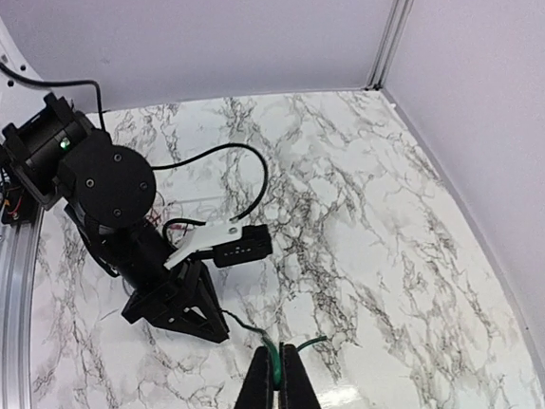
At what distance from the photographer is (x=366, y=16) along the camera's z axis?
62.2 cm

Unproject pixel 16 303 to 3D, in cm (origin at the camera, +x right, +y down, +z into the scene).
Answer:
(-35.8, 14.2, 34.9)

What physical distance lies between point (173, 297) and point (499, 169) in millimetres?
519

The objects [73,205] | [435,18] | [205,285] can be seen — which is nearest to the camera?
[73,205]

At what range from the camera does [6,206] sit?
415 millimetres

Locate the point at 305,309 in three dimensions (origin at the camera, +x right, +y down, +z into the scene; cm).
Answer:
(4.2, 13.4, 40.3)

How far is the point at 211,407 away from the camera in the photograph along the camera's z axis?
1.046 ft

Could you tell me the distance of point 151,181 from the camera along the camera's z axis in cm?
21.6

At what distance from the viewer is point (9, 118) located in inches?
7.83

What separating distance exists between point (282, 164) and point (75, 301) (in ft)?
1.253

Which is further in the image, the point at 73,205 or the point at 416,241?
the point at 416,241

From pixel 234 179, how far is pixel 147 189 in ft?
1.000

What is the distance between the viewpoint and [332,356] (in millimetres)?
368

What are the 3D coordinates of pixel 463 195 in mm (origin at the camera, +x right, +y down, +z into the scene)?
(361, -16, 547)

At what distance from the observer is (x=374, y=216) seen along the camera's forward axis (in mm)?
500

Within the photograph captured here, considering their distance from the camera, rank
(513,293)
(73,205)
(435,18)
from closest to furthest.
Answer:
(73,205) → (513,293) → (435,18)

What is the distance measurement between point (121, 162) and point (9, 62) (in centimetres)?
14.5

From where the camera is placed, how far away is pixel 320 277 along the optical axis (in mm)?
431

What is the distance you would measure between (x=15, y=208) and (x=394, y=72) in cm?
82.4

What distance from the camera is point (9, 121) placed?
0.199 meters

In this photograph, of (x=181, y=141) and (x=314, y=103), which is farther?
(x=314, y=103)

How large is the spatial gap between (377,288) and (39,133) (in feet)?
1.422

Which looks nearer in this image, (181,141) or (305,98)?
(181,141)
